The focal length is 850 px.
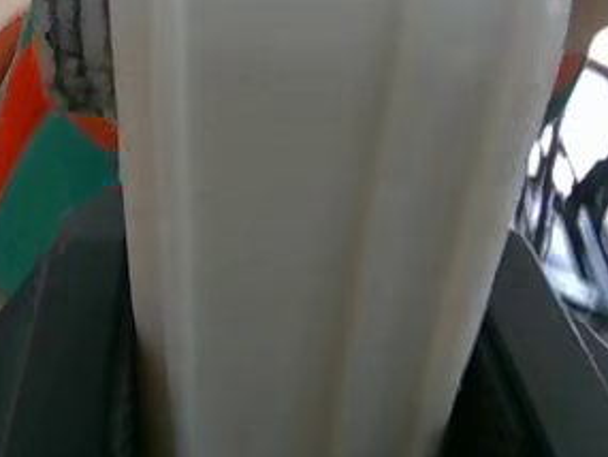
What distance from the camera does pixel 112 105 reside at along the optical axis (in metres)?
0.06

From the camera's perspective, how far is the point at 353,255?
5.9 cm

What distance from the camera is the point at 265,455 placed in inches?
2.59

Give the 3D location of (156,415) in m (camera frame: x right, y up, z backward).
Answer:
(-0.011, -0.014, -0.064)

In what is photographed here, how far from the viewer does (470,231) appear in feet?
0.20

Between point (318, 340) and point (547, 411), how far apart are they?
0.052 ft

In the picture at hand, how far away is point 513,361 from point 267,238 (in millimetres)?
20

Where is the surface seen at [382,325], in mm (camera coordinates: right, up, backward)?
(5, -7, -61)

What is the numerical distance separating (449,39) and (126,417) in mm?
34

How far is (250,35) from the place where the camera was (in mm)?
54

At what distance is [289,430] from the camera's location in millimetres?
65

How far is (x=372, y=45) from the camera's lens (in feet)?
0.18

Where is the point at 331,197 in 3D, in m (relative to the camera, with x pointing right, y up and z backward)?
(0.002, 0.002, -0.058)

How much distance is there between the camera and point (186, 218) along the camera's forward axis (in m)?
0.06

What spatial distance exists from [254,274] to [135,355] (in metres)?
0.01

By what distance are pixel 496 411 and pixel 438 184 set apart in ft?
0.06

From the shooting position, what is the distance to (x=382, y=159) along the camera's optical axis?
57mm
